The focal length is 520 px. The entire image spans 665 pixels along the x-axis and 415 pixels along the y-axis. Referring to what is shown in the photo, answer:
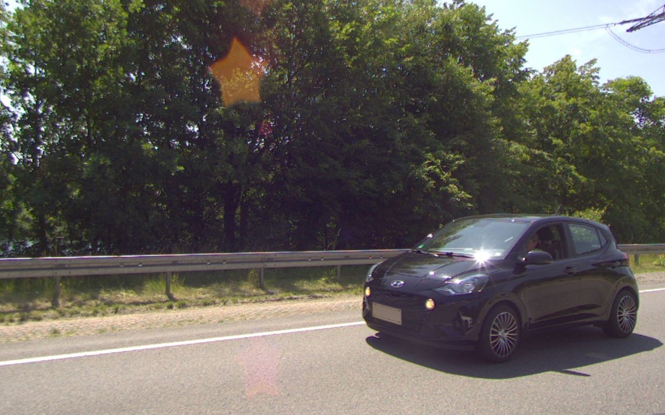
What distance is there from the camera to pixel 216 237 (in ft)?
52.5

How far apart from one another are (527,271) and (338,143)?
10087 mm

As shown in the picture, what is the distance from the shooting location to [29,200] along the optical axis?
406 inches

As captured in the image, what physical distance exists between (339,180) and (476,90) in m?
6.41

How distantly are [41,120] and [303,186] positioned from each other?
7906 millimetres

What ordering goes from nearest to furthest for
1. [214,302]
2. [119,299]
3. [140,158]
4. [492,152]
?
[119,299] → [214,302] → [140,158] → [492,152]

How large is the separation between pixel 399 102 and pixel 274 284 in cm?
1296

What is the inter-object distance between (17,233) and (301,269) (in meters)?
6.88

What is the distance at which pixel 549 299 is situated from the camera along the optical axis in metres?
6.06

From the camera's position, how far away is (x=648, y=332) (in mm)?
6953

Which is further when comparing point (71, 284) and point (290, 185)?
point (290, 185)

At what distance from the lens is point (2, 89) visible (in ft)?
45.3

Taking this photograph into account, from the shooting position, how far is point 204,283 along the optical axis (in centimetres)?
1030

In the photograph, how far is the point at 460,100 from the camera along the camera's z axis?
65.7 feet

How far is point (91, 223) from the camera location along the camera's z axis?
38.4 feet

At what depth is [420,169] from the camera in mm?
16571

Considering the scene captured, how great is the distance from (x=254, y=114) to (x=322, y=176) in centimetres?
323

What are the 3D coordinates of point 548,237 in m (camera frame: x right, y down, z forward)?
(3.31, 0.45, 8.55)

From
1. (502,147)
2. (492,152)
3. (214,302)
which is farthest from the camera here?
(492,152)

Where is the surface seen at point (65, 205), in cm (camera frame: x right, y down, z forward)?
(-584, -5, 1074)

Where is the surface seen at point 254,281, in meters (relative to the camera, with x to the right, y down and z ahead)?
(-1.66, 1.50, 10.78)

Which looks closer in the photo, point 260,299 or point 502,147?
point 260,299

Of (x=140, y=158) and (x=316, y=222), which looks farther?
(x=316, y=222)
